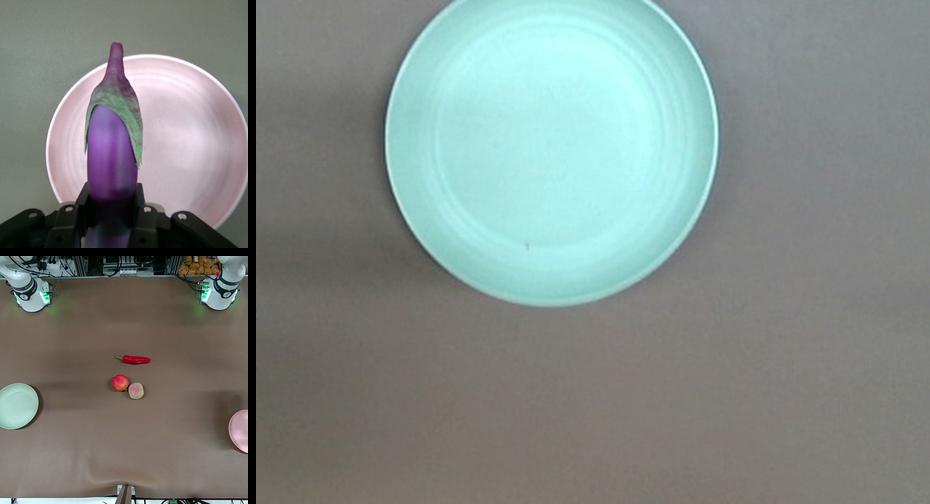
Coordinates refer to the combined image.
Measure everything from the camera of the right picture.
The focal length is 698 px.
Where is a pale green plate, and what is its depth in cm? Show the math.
Pixel: (551, 136)
Edge pixels: (384, 136), (718, 136)
Size in pixels = 718 - 384 = 334 px
Actual size ≈ 22.8 cm
Depth = focal length × actual size / size in pixels = 698 × 22.8 / 334 = 47.6 cm
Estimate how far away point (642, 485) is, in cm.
57.2
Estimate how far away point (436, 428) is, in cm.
55.5
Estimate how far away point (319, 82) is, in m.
0.475
